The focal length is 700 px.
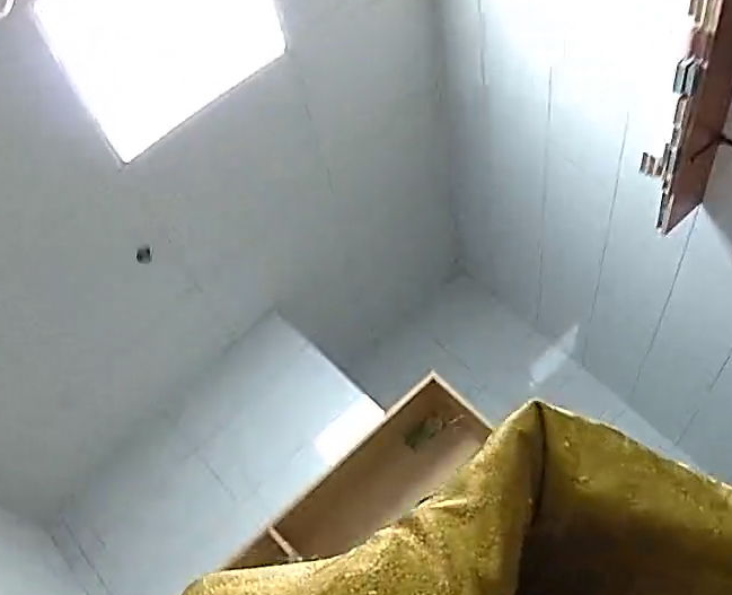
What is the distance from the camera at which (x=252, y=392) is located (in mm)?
2832

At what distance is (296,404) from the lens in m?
2.737

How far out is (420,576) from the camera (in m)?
0.094

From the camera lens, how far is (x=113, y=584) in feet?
8.298

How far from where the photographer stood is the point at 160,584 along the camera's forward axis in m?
2.473

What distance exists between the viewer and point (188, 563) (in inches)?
97.88

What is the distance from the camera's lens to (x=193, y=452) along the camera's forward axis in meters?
2.757
